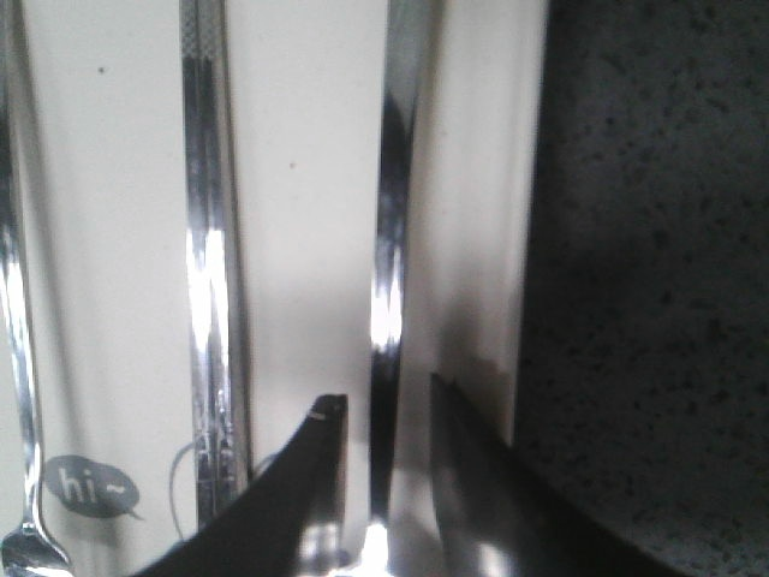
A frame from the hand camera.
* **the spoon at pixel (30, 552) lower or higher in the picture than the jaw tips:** lower
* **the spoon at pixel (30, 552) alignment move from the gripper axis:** left: 0.102 metres; down: 0.061 metres
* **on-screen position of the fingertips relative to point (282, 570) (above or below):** above
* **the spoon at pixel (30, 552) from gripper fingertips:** 0.123 metres
